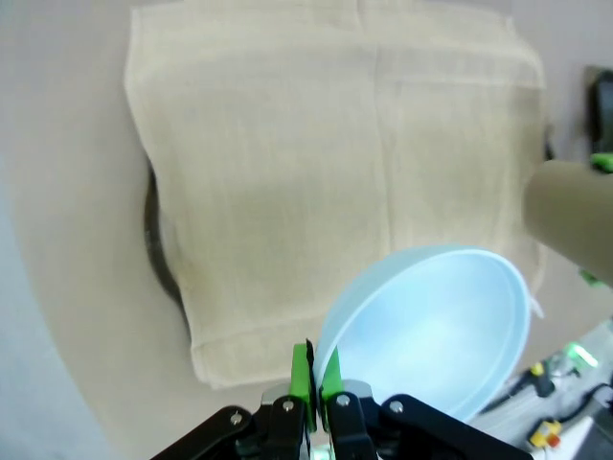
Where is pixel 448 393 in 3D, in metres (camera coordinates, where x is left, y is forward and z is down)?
(-0.076, 0.159, 0.083)

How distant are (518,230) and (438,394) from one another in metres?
0.269

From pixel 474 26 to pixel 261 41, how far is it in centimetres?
22.1

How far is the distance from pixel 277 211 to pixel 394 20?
0.685 feet

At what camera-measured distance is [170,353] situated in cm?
32.0

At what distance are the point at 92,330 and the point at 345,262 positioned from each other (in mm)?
264

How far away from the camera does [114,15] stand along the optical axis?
0.228 m

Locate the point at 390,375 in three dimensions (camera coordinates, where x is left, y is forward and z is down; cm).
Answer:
(-4.3, 16.3, 7.1)

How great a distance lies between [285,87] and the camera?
26.4 centimetres

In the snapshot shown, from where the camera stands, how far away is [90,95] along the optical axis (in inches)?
9.59

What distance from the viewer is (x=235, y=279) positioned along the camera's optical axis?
0.304 metres

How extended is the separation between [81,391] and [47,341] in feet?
0.236

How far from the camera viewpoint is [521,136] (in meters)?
0.313

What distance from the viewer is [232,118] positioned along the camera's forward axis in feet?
0.866

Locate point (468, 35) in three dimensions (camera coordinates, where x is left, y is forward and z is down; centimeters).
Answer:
(-16.5, 28.2, -20.2)

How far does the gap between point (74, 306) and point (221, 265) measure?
0.537 ft

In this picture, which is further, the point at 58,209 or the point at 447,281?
the point at 58,209

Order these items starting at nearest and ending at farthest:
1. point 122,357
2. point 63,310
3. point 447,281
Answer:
point 447,281 → point 63,310 → point 122,357

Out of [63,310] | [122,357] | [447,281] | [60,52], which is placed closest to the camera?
[447,281]

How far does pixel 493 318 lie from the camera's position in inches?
5.82

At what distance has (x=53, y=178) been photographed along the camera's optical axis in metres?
0.255

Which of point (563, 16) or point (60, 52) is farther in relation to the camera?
point (563, 16)

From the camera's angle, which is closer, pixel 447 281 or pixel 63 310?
pixel 447 281
